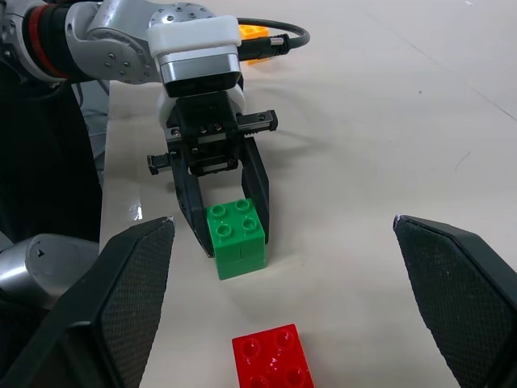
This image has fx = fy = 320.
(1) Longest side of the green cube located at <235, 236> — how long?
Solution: 4.5cm.
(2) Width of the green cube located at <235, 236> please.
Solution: 2.9cm.
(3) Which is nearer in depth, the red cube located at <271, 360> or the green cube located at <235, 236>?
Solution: The red cube.
